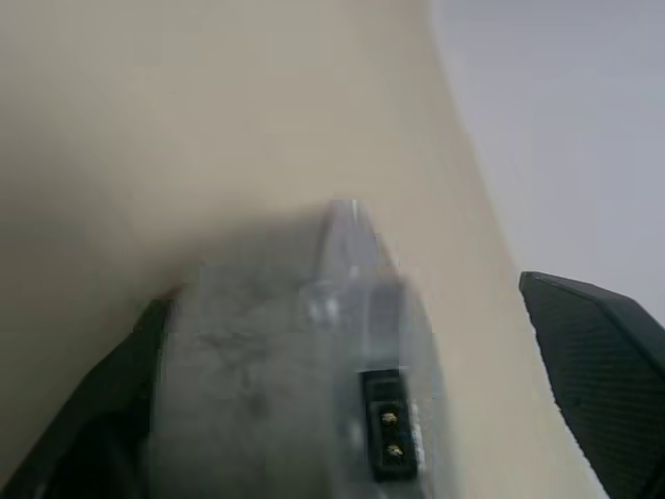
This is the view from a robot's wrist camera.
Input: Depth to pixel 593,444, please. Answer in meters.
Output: 0.071 meters, roughly.
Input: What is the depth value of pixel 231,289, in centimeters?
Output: 7.3 centimeters or so.
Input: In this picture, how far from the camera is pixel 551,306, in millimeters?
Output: 86 millimeters or so.
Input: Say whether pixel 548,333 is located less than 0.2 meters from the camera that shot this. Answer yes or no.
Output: yes
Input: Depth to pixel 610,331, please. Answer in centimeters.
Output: Around 6.7 centimeters.
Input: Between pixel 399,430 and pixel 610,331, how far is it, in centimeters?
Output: Estimated: 3.8 centimeters.
